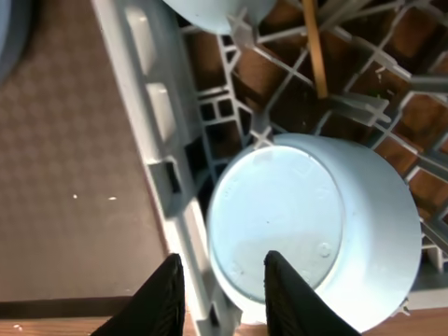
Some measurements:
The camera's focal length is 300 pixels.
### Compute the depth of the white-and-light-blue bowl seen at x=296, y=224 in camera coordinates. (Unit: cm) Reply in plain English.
I'd estimate 14.5 centimeters.

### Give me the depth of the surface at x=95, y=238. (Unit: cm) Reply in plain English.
Its depth is about 27.8 centimeters.

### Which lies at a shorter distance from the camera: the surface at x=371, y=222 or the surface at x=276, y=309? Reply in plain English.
The surface at x=276, y=309 is closer.

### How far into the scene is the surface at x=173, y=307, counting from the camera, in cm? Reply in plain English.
Depth: 7.5 centimeters.

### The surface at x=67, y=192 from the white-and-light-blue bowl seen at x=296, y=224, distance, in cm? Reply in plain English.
Around 21.4 centimeters.

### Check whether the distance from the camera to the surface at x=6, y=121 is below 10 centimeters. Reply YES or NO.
NO

